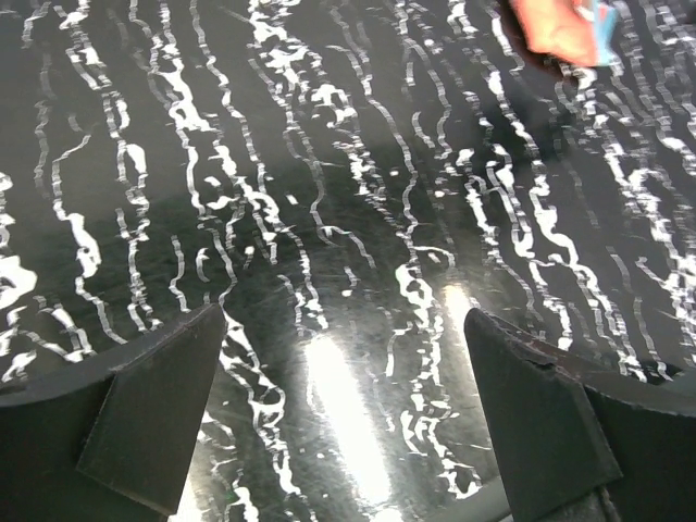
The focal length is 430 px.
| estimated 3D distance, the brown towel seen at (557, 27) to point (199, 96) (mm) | 400 |
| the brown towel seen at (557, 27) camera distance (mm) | 475 |
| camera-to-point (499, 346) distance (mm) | 118 |
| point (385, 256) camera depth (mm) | 385 |
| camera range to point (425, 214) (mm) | 403 |
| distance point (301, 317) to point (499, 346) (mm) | 252 |
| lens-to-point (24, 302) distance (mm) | 309 |
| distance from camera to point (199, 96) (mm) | 377 |
